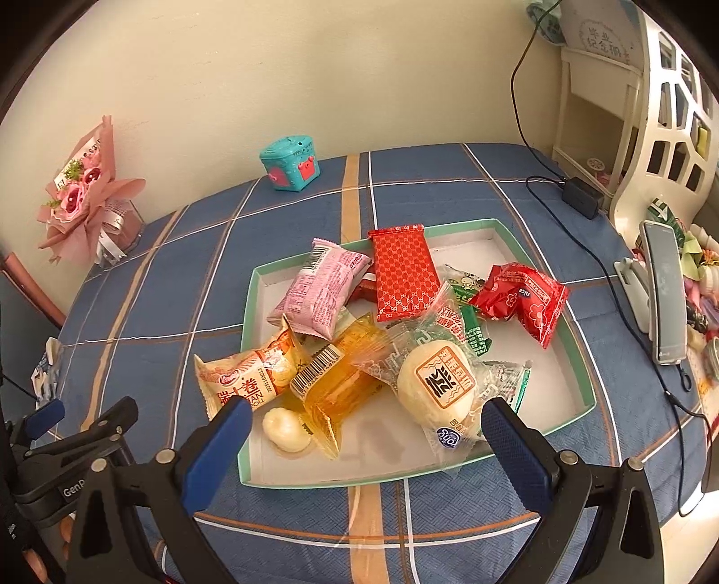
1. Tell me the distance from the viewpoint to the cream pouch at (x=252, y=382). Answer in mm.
Looks like 187 mm.
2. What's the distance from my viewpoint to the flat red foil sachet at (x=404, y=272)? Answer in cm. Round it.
The flat red foil sachet at (x=404, y=272) sits about 24 cm away.
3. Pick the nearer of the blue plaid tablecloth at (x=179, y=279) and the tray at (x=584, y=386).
Looks like the tray.
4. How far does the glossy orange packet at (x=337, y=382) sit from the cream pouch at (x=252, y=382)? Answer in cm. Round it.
That's roughly 6 cm.
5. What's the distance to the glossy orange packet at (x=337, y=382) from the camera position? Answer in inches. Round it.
Depth: 7 in.
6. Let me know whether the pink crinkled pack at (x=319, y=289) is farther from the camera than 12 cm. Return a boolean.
True
